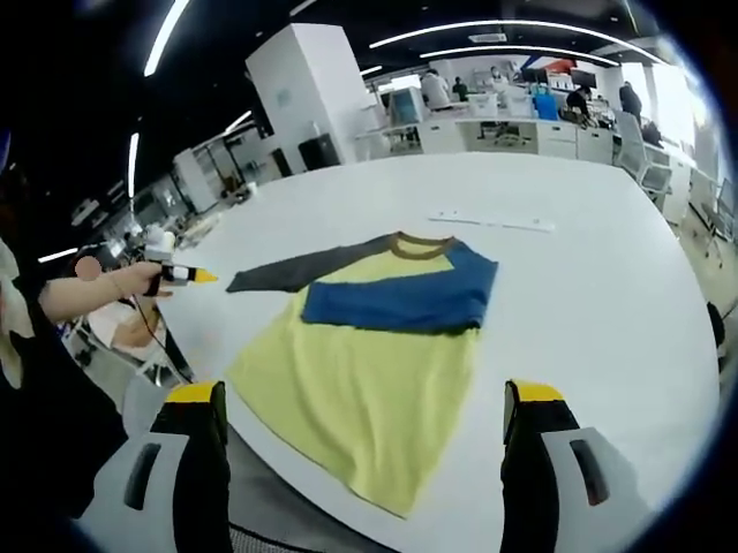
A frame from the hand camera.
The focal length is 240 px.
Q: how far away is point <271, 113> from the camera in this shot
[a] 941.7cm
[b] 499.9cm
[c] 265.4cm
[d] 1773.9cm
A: [c]
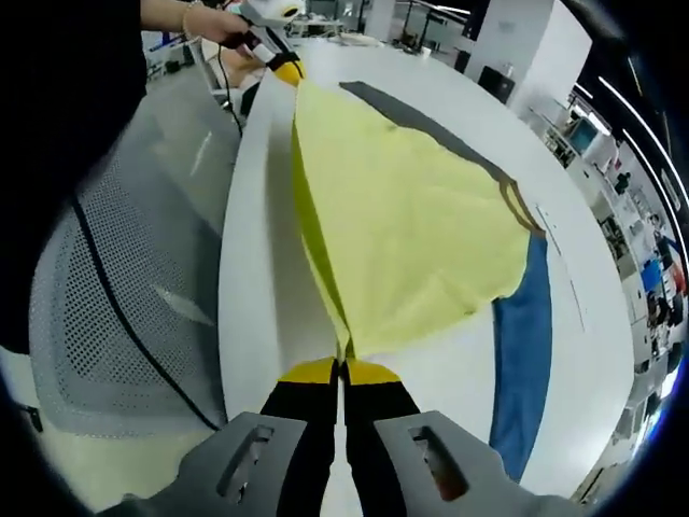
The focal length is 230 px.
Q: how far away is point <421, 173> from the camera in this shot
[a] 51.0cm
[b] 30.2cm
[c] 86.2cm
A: [b]
